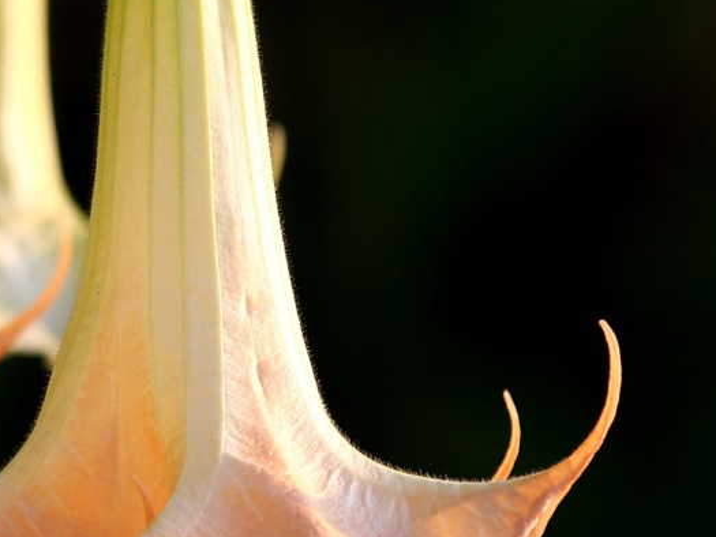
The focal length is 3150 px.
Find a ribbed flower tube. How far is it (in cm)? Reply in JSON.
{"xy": [217, 327], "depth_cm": 55.0}
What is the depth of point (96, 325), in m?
0.556
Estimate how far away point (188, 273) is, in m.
0.553
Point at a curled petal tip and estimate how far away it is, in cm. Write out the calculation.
Position in the image: (611, 386)
Opposite edges: (599, 443), (607, 322)
Apparent size = √((607 - 599)² + (443 - 322)²) = 121 px
Actual size ≈ 2.0 cm
Depth = focal length · actual size / apparent size = 3150 · 2.0 / 121 = 52.1 cm
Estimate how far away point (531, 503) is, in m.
0.526
